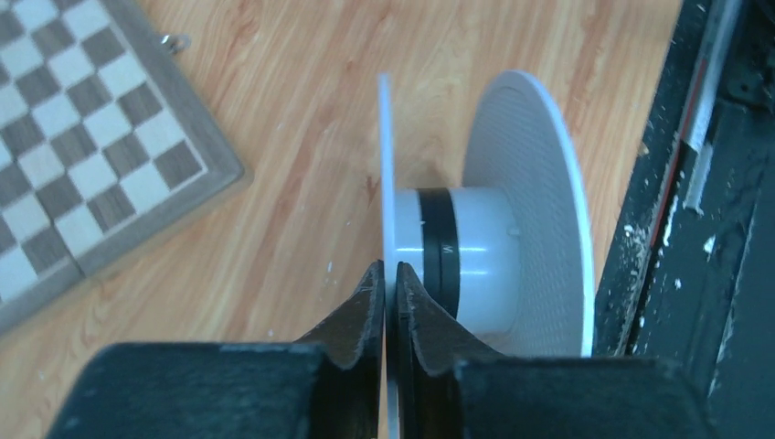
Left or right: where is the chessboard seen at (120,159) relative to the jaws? That's left.
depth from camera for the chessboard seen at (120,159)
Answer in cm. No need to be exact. About 31 cm from the camera.
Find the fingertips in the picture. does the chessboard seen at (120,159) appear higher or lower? The chessboard seen at (120,159) is higher in the picture.
